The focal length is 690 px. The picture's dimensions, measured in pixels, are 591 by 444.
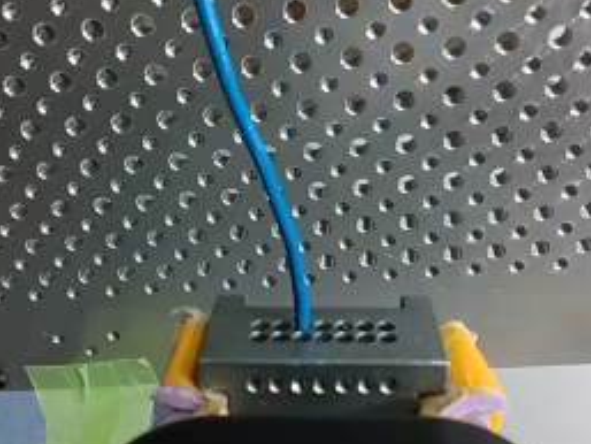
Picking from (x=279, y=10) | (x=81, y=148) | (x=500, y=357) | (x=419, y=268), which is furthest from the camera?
(x=500, y=357)

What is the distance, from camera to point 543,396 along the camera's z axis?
0.402 metres

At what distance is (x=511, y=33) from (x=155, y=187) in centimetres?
16.4

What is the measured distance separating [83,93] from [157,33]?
0.043 meters

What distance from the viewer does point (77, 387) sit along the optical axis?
392 millimetres

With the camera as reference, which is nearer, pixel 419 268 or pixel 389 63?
pixel 389 63

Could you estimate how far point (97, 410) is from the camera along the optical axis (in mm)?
397

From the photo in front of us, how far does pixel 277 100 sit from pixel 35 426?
0.367 meters

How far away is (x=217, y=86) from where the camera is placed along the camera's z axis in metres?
0.286

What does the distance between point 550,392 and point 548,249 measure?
0.403 ft

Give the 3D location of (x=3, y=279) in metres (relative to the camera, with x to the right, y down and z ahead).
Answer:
(-0.146, 0.029, 0.353)

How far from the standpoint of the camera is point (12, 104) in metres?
0.297

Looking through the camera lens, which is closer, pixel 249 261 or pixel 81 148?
pixel 81 148

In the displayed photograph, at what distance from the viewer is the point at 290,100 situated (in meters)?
0.287

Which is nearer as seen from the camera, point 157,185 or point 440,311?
point 157,185

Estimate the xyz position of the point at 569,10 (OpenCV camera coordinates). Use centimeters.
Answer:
(10.2, -7.9, 25.9)

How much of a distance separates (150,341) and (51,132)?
0.409 ft

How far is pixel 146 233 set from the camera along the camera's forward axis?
330 mm

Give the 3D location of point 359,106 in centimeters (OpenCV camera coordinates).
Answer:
(2.7, -4.8, 29.1)

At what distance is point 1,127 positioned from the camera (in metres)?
0.303

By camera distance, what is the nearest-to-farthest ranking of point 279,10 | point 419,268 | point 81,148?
point 279,10, point 81,148, point 419,268

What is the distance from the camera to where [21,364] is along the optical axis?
1.260 feet

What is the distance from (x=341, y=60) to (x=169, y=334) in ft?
0.572
